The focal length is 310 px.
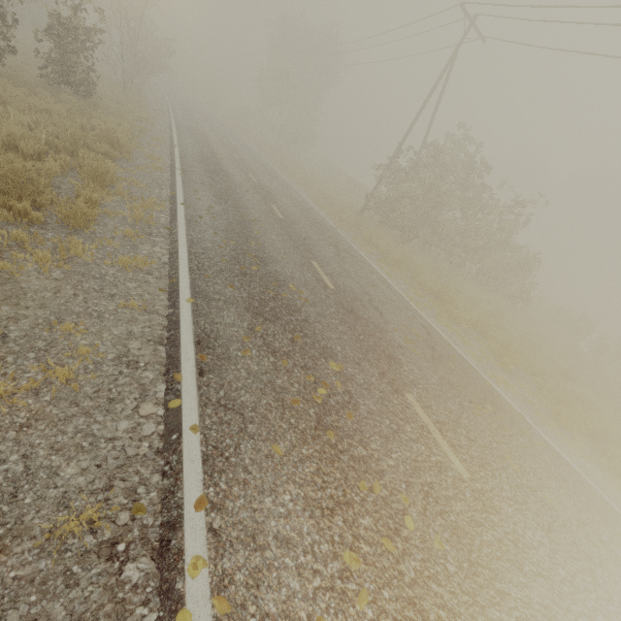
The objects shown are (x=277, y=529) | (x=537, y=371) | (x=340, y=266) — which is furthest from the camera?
(x=537, y=371)

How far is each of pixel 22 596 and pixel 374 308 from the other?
24.2 feet

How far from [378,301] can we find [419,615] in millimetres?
6867

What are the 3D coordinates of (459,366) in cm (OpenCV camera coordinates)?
(365, 137, 762)

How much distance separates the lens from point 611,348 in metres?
17.1

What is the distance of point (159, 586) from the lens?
7.52 feet

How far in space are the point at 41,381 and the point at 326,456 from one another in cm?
315

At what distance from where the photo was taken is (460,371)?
24.2 ft

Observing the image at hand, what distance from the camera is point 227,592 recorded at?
233 centimetres

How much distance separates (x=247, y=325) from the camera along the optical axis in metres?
5.19

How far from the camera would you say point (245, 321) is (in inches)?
207

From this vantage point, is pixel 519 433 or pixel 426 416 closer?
pixel 426 416

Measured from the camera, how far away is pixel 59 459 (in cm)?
271

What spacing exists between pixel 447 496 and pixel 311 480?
187cm

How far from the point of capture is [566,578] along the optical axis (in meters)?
3.64

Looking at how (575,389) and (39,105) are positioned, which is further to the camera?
(39,105)

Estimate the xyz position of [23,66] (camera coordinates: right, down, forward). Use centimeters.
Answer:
(-1250, -1064, 1354)

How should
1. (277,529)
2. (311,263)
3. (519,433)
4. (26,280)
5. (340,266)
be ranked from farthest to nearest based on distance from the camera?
(340,266) > (311,263) > (519,433) > (26,280) > (277,529)

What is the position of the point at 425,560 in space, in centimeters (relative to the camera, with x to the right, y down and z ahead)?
(115, 250, 310)

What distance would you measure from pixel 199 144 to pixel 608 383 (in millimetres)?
22347

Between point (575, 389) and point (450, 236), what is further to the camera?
point (450, 236)

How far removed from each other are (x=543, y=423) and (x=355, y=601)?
23.8ft

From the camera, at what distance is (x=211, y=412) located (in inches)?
140
